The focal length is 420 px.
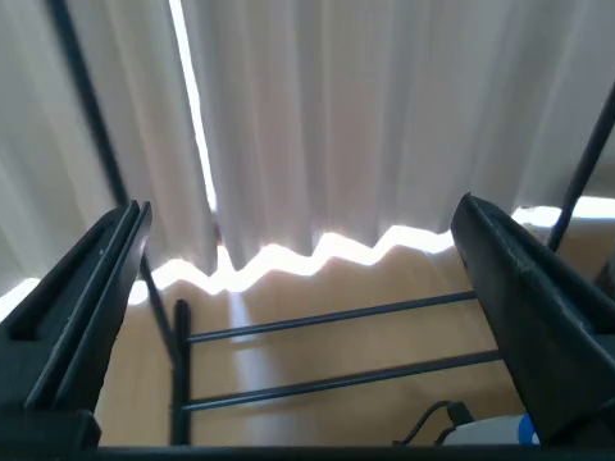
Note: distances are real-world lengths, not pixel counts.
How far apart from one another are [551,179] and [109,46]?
1.08 metres

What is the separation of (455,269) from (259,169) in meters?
0.56

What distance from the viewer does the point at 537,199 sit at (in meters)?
1.15

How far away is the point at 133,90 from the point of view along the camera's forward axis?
2.533 ft

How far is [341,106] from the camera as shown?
2.844 feet

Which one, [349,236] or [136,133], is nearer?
[136,133]

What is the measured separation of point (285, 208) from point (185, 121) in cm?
31.6

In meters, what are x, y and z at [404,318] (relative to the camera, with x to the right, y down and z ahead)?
(0.218, 0.198, 0.968)

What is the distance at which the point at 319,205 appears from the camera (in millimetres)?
1006

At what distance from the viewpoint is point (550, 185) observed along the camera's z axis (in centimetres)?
112.7

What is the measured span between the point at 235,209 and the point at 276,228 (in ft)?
0.43

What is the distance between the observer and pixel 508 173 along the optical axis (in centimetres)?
106.8

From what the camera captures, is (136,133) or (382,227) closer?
(136,133)

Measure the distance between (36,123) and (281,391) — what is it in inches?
28.14

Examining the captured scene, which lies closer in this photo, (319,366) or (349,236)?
(319,366)

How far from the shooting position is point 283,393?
0.82m

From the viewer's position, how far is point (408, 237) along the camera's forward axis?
113.5 cm

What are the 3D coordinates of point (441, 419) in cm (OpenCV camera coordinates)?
(24.6, 35.0, 79.1)

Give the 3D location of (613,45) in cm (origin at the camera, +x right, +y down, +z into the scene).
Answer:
(62.9, -38.3, 91.3)

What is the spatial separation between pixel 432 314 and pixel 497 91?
1.659 feet

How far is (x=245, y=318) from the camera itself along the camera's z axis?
968 millimetres
